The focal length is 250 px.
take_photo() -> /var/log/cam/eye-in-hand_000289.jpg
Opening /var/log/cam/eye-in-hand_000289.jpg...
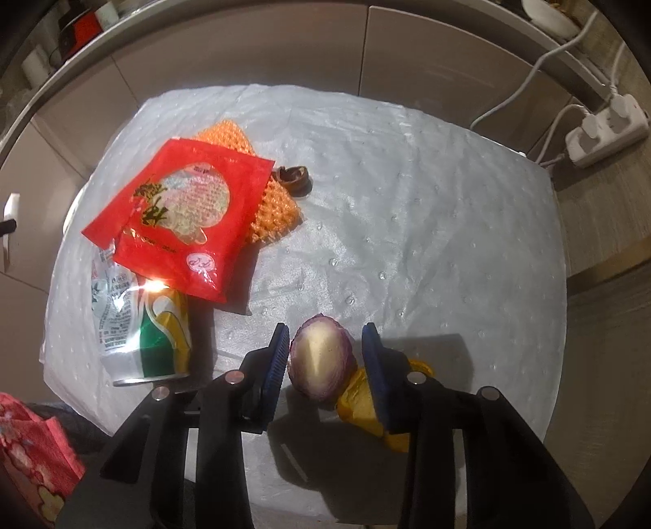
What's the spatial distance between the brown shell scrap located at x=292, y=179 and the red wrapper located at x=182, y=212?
8.5 cm.
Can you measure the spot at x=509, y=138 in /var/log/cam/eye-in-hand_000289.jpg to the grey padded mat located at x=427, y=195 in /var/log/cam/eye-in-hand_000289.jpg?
26.1 cm.
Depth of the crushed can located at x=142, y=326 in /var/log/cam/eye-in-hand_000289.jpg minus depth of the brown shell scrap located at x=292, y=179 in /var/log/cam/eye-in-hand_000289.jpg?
-7.9 cm.
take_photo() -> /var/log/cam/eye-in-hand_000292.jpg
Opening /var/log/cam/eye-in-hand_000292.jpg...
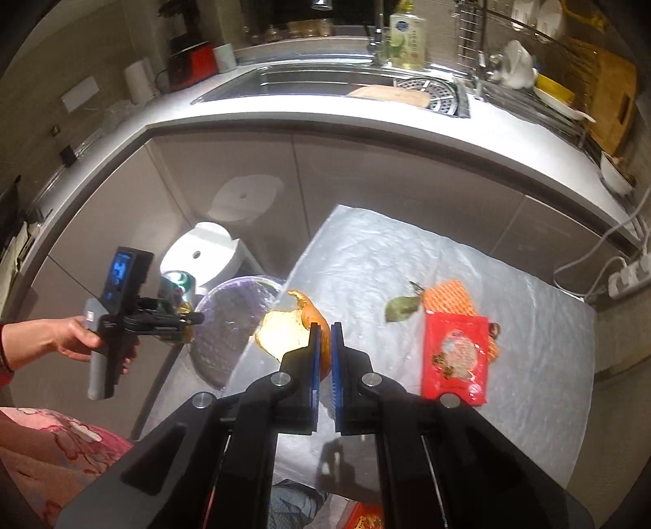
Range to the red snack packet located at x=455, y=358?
26.5 cm.
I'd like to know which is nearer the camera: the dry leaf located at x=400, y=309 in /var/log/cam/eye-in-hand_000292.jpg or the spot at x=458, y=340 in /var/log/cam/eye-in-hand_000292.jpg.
The spot at x=458, y=340 in /var/log/cam/eye-in-hand_000292.jpg.
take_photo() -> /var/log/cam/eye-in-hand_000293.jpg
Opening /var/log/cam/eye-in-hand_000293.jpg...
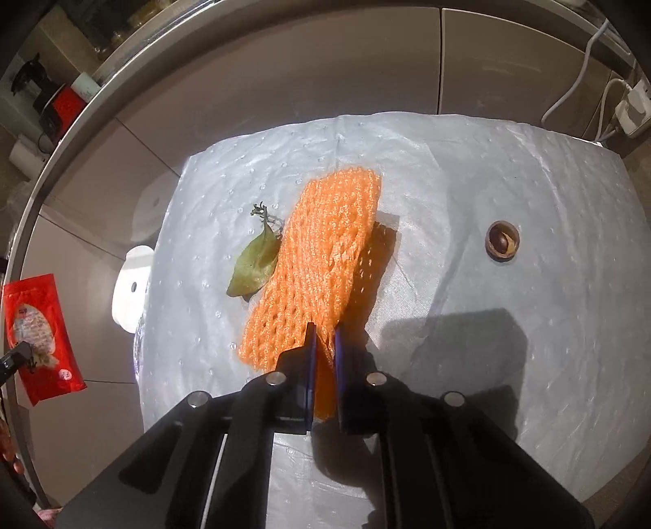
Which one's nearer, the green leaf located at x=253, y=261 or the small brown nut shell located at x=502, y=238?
The small brown nut shell.
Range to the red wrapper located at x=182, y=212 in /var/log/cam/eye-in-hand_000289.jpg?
13.7 cm.
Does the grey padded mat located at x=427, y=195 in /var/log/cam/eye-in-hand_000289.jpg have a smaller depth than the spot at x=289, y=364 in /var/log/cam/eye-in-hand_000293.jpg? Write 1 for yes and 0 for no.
0
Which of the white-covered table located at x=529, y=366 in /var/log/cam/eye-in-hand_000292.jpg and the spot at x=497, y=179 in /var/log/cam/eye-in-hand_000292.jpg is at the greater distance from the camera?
The spot at x=497, y=179 in /var/log/cam/eye-in-hand_000292.jpg.
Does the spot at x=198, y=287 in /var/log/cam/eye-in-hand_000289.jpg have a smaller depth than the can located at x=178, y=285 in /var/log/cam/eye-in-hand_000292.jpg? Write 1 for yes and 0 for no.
1
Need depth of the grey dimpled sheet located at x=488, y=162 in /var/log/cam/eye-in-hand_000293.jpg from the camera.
16.1 cm.
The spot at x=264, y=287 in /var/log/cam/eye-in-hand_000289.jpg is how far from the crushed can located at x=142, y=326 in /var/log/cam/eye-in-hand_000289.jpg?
8.3 cm.
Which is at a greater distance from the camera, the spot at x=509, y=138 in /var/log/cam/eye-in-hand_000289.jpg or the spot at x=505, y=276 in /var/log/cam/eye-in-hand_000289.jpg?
The spot at x=509, y=138 in /var/log/cam/eye-in-hand_000289.jpg.
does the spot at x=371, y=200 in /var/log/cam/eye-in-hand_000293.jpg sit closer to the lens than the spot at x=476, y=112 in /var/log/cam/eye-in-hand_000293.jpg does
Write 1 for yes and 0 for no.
1
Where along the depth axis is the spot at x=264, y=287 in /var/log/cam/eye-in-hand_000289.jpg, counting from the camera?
16.2 cm.
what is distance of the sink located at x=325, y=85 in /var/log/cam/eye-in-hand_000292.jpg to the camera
72.0 cm.
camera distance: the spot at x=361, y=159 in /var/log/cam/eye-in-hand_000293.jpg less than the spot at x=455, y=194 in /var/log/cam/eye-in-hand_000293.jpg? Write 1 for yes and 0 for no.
0
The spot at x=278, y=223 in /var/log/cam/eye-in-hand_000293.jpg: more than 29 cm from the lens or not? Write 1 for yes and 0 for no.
0
